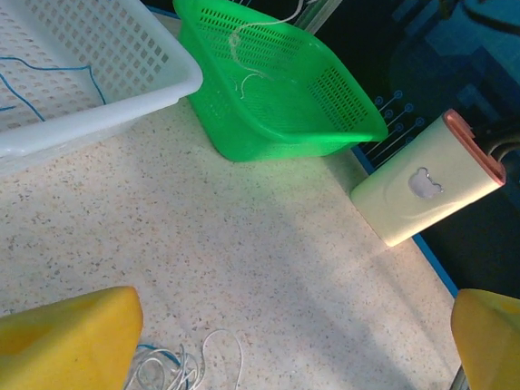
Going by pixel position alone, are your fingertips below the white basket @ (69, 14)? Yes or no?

yes

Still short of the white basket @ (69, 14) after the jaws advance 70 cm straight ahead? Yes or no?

no

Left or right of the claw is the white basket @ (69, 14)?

left

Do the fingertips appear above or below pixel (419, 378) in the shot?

above

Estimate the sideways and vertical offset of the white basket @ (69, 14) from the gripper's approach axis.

24.2 cm to the left, 5.9 cm up

